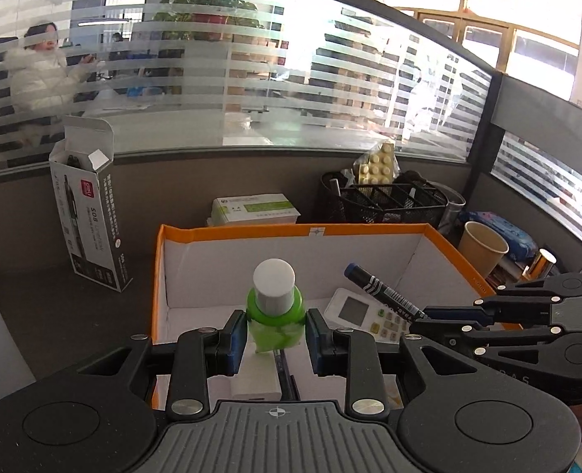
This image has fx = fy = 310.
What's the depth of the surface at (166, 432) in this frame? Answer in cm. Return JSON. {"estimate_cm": 4.9}
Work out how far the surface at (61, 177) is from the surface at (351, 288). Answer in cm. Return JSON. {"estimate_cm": 33.4}
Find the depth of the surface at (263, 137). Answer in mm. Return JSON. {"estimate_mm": 360}
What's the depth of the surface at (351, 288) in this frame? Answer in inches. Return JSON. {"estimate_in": 13.8}
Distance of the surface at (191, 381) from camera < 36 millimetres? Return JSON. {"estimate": false}
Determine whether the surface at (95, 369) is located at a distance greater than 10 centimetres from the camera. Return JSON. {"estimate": false}
